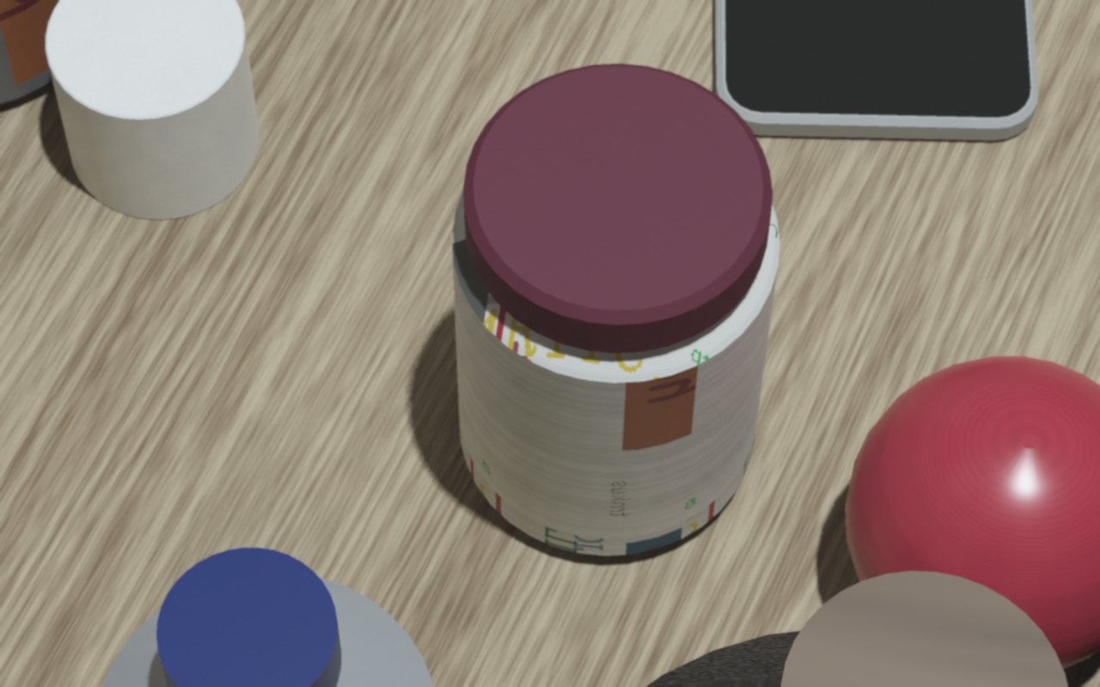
<question>depth from camera for the jar located at (613, 307)
(Unit: centimetres)</question>
<answer>58.2 cm.</answer>
<question>How far from the camera would you say the ball located at (990, 490) is in centimetres?</question>
<answer>60.6 cm.</answer>
<question>Give the depth of the point at (142, 190) relative to the camera. (Unit: centimetres)</question>
<answer>70.1 cm.</answer>
<question>What's the distance from my viewpoint to the point at (483, 245) in centimetres?</question>
<answer>59.0 cm.</answer>
<question>Say whether the cylinder located at (155, 100) is located less than 100 cm from the camera that shot this. Answer yes or no.</question>
<answer>Yes.</answer>
<question>In this image, which is closer: the point at (490, 69) or the point at (565, 190)?</question>
<answer>The point at (565, 190).</answer>
<question>Out of the point at (300, 678) and the point at (125, 151), which is closer in?</question>
<answer>The point at (300, 678).</answer>
